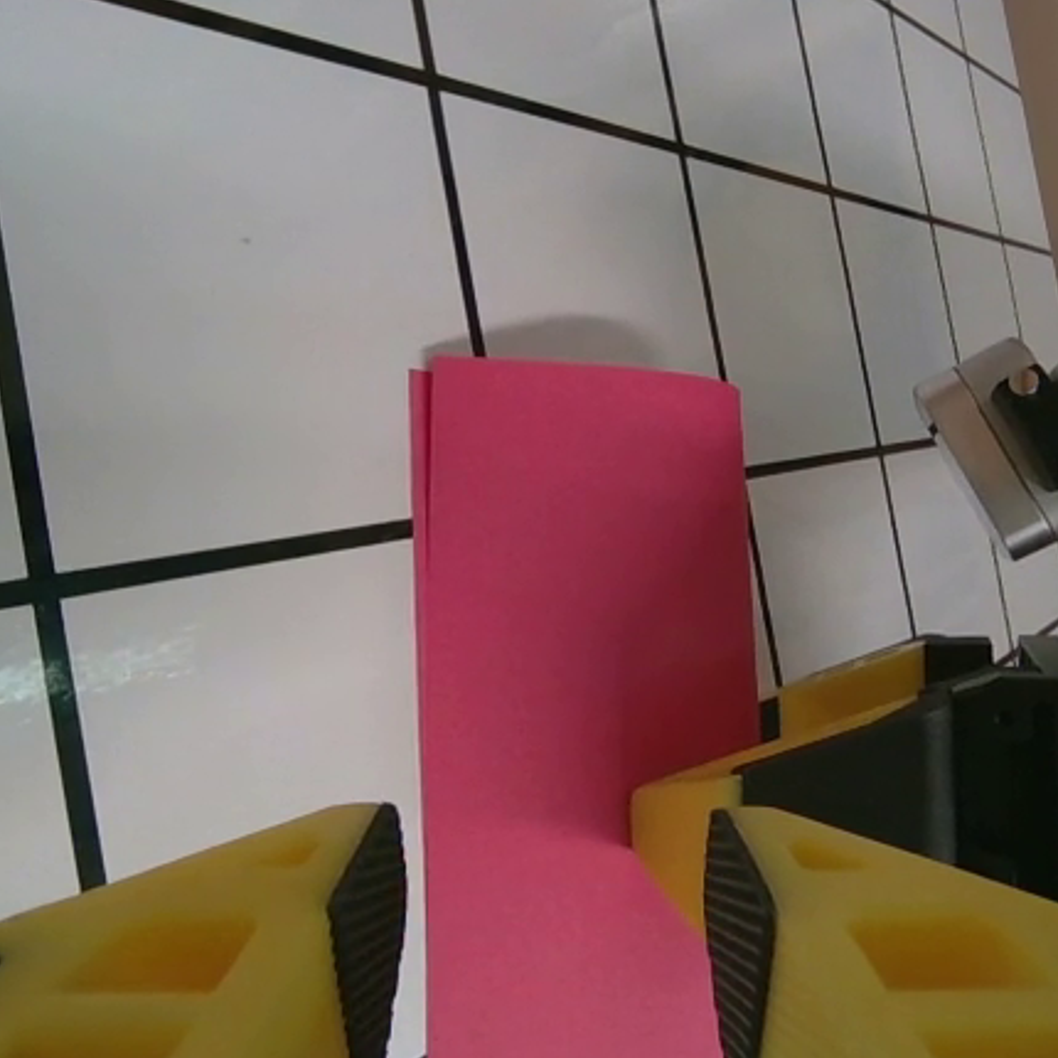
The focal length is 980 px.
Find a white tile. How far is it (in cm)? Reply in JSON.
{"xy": [232, 249], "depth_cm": 17.8}
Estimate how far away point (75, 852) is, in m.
0.143
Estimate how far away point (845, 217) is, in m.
0.374
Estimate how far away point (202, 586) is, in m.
0.164
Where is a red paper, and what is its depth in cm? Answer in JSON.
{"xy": [581, 503], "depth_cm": 21.6}
